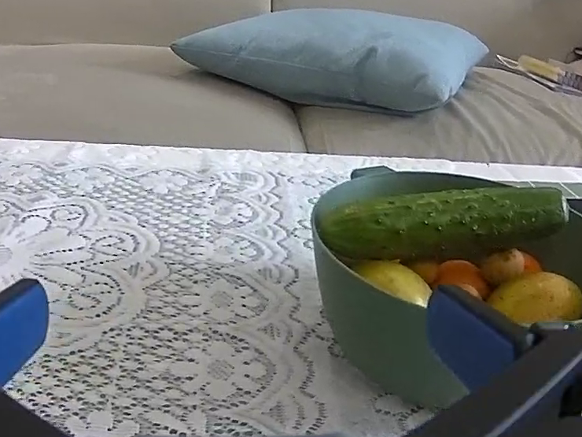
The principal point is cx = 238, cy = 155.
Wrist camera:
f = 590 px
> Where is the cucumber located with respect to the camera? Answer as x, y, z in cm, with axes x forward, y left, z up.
32.3, -13.1, -4.3
